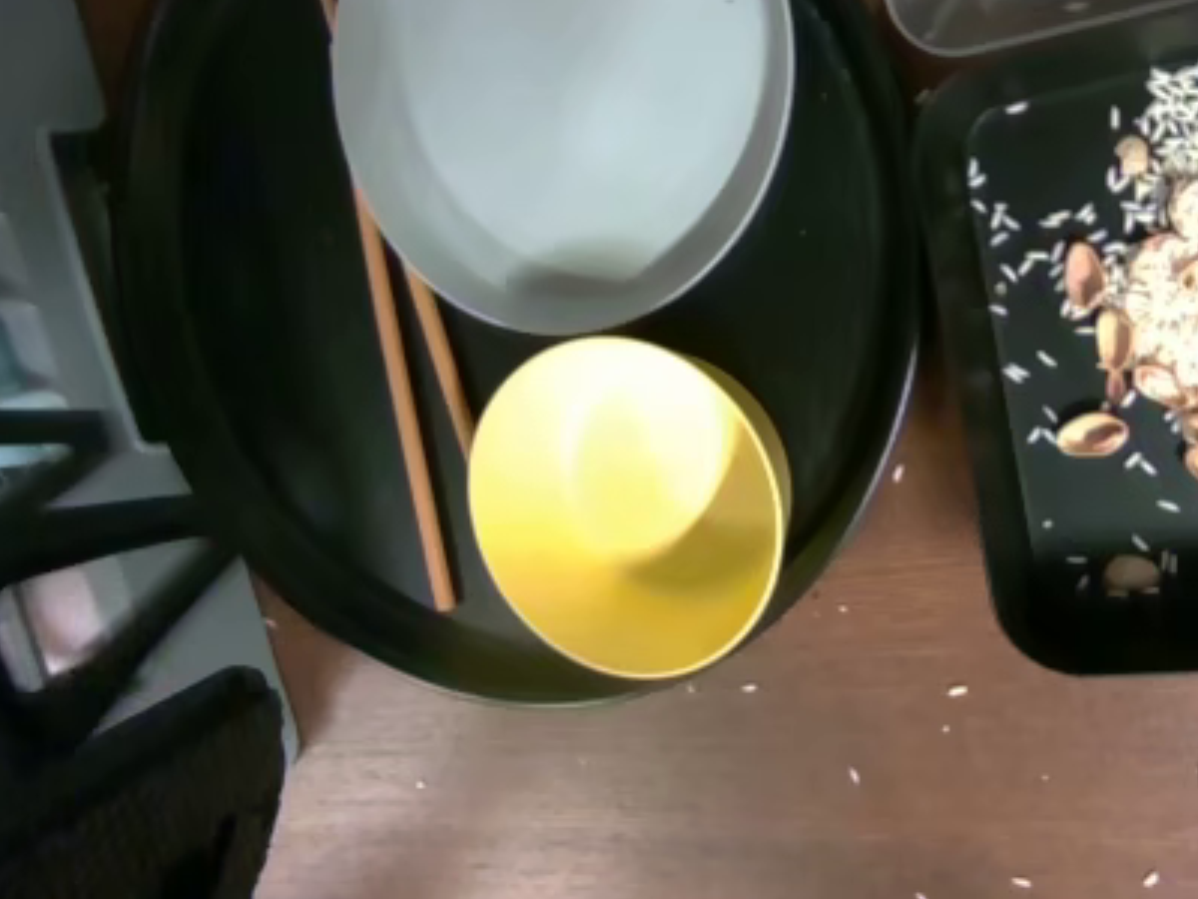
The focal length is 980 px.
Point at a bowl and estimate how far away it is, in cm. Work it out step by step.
Location: (630, 483)
Edges: (575, 659), (675, 357)
Span in the image = √((675 - 575)² + (659 - 357)²) = 318 px
Real span ≈ 11.4 cm
Distance from the camera = focal length · real span / span in the image = 980 · 11.4 / 318 = 35.1 cm
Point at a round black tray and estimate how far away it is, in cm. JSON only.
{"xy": [238, 250], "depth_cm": 43.4}
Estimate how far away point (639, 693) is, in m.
0.382
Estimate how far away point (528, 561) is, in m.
0.362
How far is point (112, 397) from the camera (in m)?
0.427
